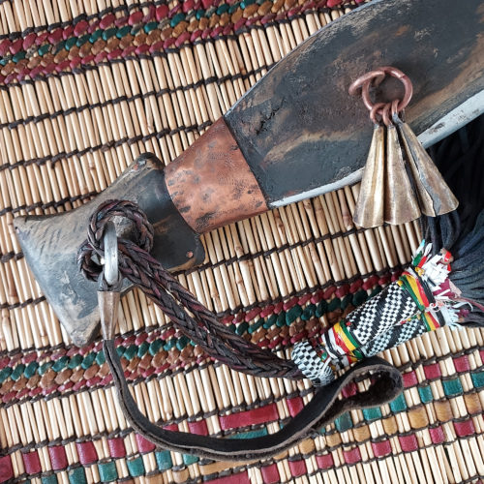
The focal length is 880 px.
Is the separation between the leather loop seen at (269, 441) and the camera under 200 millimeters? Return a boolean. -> False
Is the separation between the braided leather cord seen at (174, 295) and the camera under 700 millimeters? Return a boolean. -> True
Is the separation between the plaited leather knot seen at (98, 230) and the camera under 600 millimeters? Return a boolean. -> True
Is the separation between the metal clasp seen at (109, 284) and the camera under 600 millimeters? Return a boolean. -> True
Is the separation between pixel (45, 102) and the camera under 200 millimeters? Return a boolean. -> False
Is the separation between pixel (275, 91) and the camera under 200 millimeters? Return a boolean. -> False
